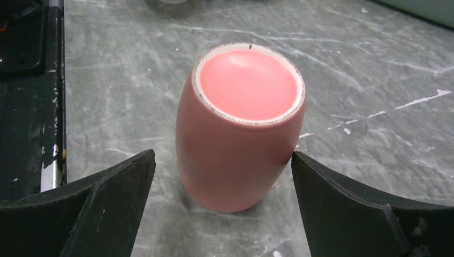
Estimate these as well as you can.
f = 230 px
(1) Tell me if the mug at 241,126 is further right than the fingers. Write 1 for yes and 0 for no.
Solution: 1
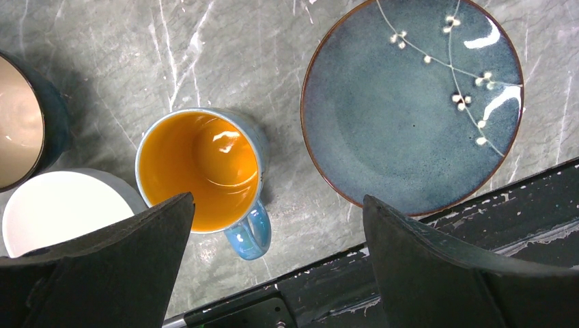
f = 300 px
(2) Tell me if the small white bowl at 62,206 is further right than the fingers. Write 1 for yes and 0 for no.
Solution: 0
